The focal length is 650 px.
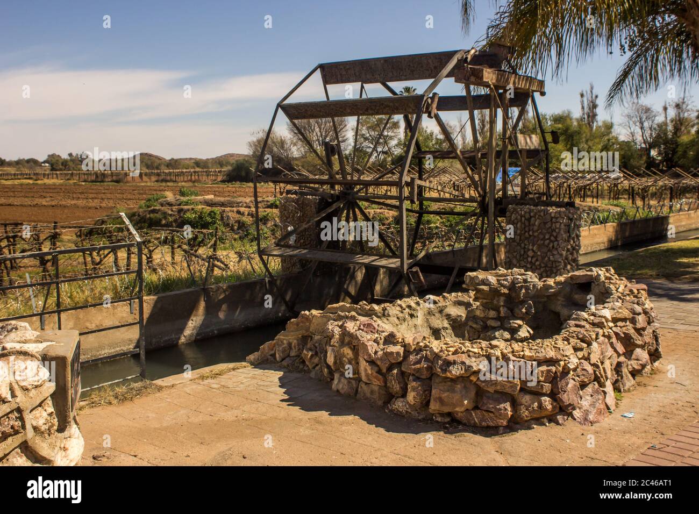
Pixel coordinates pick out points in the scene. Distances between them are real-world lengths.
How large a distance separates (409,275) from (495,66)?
15.7ft

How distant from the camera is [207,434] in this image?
5520mm

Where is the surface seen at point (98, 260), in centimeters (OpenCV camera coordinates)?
(-599, 8, 1550)

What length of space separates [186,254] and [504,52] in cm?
793

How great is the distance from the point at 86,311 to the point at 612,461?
933cm

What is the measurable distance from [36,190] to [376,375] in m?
49.3

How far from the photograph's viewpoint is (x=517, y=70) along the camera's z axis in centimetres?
1388

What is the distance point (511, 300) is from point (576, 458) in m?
3.18

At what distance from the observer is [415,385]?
579 cm

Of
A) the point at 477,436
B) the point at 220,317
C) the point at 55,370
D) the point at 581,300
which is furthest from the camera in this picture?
the point at 220,317

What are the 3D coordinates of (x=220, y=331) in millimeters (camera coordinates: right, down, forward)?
(-2708, 1566, 13656)

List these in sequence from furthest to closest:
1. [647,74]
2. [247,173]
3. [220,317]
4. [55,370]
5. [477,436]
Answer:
[247,173] > [647,74] > [220,317] > [477,436] > [55,370]

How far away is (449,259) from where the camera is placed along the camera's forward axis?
17594 mm

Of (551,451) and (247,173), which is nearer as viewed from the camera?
(551,451)

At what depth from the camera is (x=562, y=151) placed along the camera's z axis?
45469 mm

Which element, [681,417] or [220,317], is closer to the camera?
[681,417]

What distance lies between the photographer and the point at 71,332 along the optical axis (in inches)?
213

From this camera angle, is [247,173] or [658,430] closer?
[658,430]

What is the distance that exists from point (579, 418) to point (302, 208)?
1063cm

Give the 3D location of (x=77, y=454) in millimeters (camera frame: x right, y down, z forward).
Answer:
(-1955, 1414, 4660)

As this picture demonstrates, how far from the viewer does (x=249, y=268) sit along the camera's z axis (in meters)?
15.3

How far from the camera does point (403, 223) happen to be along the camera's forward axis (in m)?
11.4

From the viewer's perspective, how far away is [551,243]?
11805 mm
